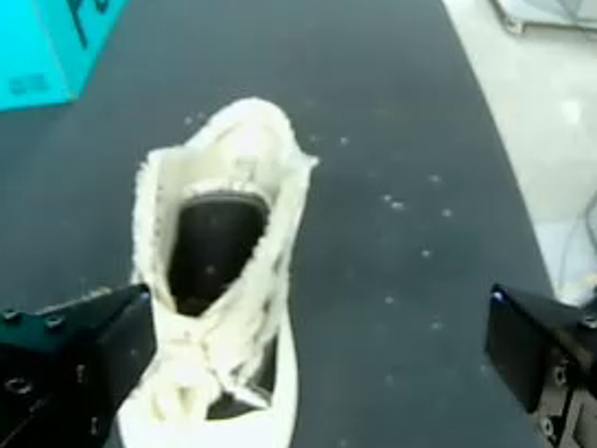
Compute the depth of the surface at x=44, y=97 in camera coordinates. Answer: Estimated at 40.2 cm.
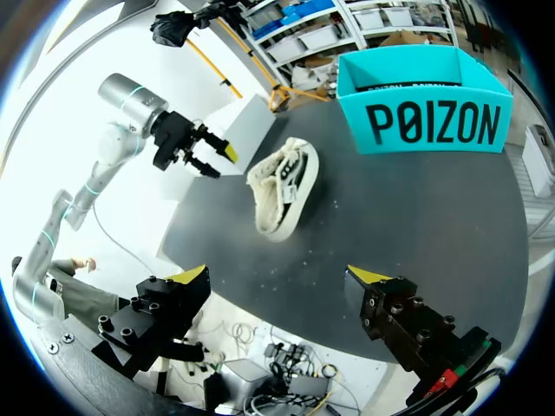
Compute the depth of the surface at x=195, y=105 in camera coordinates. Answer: Estimated at 157.8 cm.
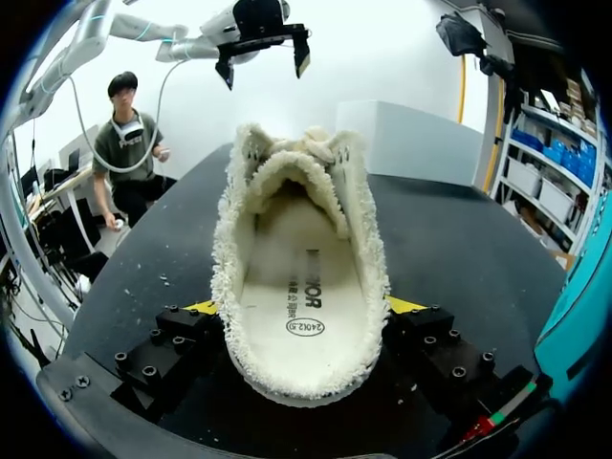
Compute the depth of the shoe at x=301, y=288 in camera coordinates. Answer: Estimated at 10.7 cm.
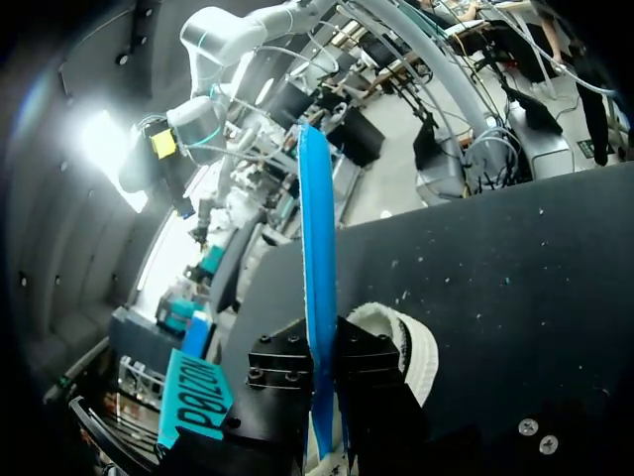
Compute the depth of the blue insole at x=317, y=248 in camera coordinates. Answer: Estimated at 7.8 cm.
